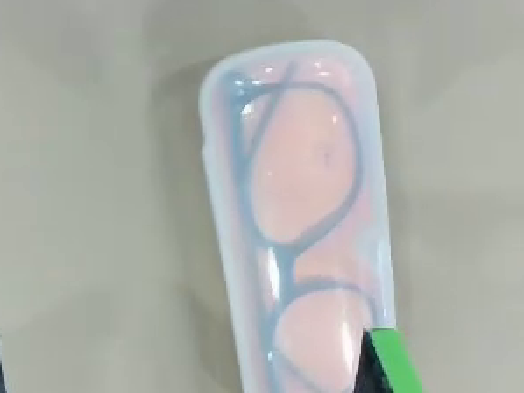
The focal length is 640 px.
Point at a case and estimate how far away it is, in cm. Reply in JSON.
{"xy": [295, 244], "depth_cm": 24.8}
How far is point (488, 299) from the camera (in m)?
0.26
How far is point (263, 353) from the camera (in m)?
0.26
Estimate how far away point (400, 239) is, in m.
0.25
